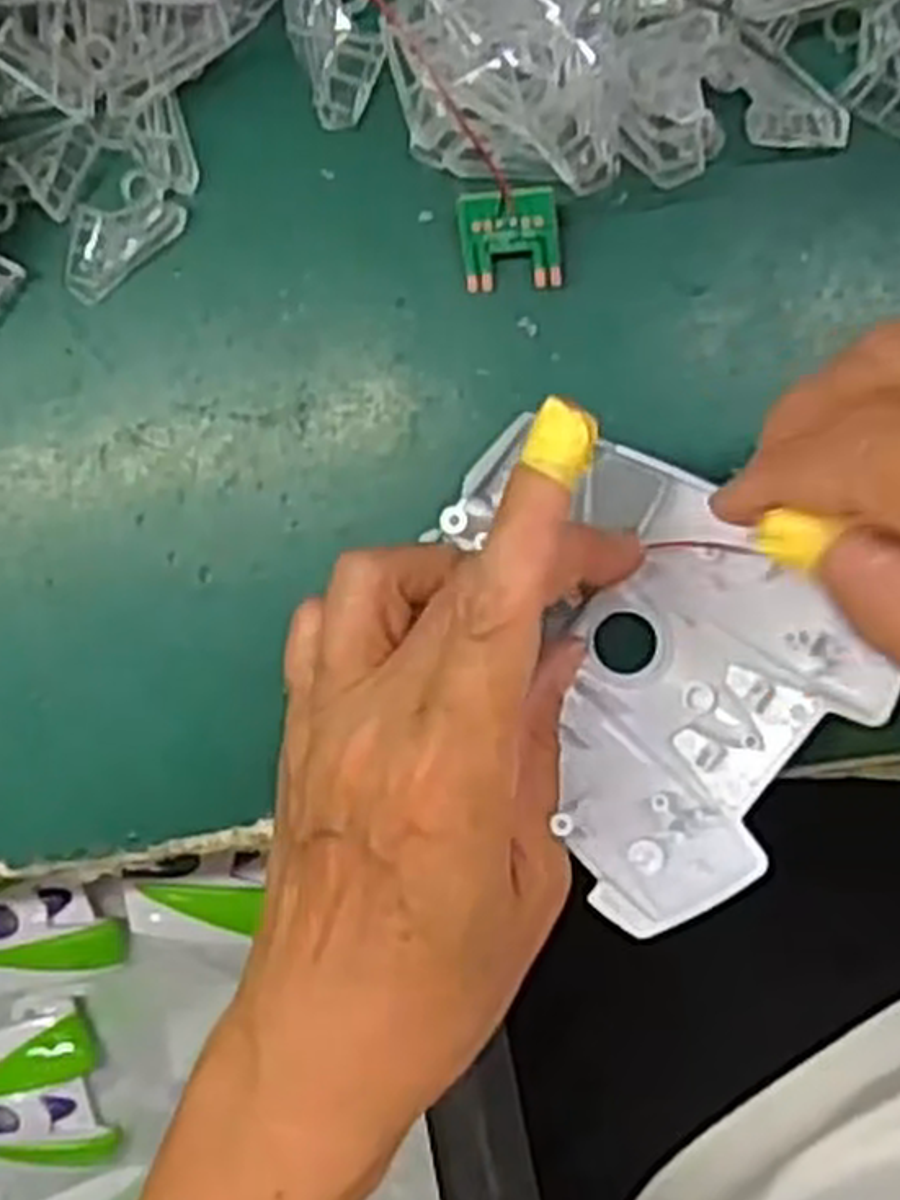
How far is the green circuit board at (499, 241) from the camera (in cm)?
33.3
